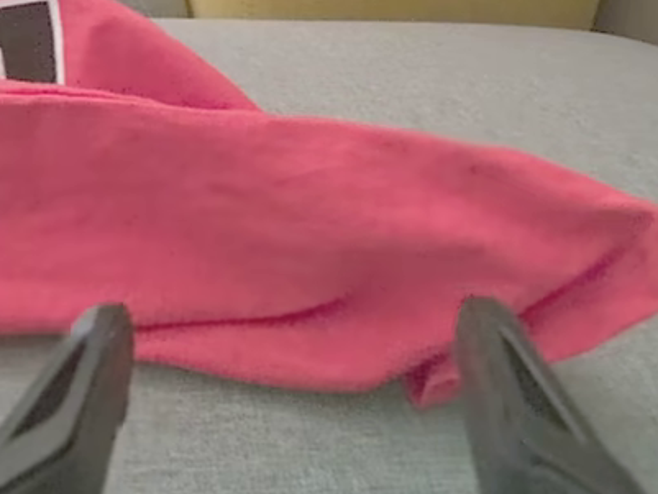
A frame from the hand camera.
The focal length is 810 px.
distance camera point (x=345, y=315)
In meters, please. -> Its depth is about 0.205 meters.
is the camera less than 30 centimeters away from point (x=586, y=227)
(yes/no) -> yes
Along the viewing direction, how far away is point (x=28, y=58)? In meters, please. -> Depth: 0.225 meters.
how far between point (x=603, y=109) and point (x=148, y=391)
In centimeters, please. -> roughly 26.8 centimeters
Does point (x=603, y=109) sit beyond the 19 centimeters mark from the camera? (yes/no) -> yes
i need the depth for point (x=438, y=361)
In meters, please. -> Looks like 0.209 meters.
